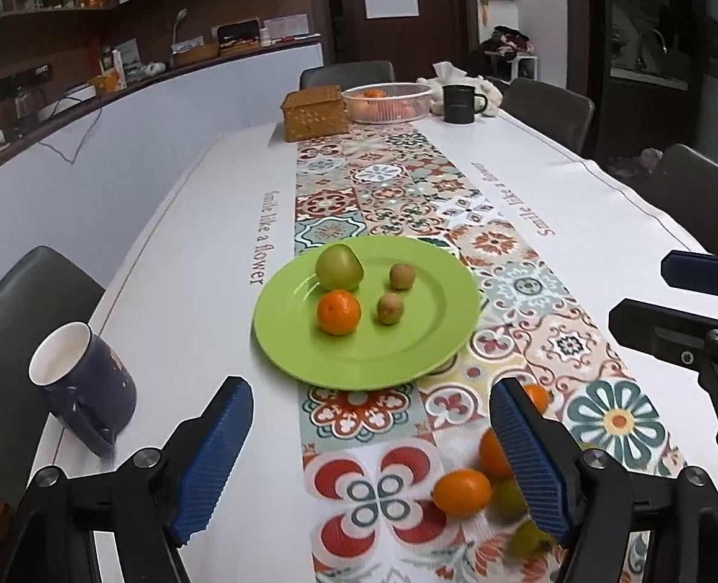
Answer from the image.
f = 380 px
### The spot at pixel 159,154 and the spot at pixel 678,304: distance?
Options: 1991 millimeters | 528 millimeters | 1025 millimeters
1991 millimeters

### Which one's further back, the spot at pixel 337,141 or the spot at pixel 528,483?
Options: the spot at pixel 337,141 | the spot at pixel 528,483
the spot at pixel 337,141

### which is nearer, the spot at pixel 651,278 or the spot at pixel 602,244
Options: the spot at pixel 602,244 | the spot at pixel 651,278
the spot at pixel 651,278

